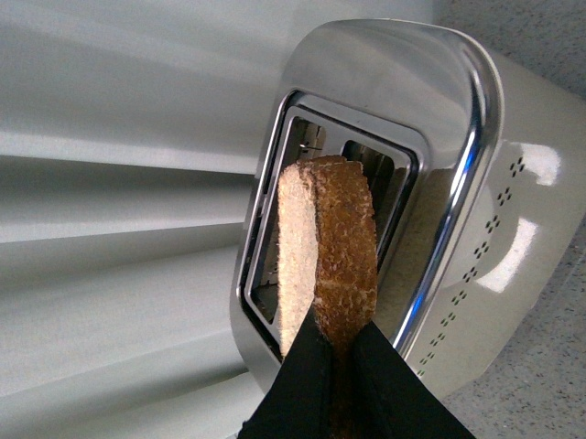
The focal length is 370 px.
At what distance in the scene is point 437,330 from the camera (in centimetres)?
18.0

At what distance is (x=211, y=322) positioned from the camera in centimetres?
36.7

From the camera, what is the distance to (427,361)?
195 millimetres

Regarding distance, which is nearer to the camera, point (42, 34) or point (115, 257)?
point (42, 34)

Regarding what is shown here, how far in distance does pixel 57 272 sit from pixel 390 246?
0.891ft

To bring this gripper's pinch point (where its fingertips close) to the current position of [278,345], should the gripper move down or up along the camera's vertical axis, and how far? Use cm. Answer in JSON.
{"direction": "down", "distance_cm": 6.3}

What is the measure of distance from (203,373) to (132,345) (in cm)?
15.4

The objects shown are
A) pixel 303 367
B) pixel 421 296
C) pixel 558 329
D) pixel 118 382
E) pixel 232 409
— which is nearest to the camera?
pixel 303 367

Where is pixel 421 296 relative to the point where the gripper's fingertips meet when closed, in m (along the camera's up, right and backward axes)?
(-0.009, 0.048, -0.059)

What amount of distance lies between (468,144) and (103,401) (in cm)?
43.9

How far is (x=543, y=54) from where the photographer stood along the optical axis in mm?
273

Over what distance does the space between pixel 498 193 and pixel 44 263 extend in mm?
320

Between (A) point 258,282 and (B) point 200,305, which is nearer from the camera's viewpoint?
(A) point 258,282

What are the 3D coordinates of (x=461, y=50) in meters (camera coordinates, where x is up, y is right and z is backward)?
(0.068, 0.065, -0.141)

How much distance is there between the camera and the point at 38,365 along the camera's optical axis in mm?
285

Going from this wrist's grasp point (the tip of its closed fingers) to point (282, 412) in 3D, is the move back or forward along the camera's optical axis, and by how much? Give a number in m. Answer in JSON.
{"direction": "back", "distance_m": 0.039}

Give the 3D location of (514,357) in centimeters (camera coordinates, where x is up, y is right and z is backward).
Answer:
(-11.0, 18.1, -29.7)

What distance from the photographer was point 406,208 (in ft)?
0.520

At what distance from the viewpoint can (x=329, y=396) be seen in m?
0.066

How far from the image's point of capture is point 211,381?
452mm

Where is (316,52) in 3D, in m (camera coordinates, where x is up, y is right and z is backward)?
(0.098, 0.013, -0.207)

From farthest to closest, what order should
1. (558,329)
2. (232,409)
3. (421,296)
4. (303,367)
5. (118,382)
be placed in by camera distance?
(232,409) → (118,382) → (558,329) → (421,296) → (303,367)

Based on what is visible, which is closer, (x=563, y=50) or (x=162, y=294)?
(x=563, y=50)

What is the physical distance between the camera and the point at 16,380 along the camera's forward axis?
11.12 inches

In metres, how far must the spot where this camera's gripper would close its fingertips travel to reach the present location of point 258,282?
0.185

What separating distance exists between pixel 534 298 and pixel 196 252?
282 mm

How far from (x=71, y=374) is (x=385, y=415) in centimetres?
33.9
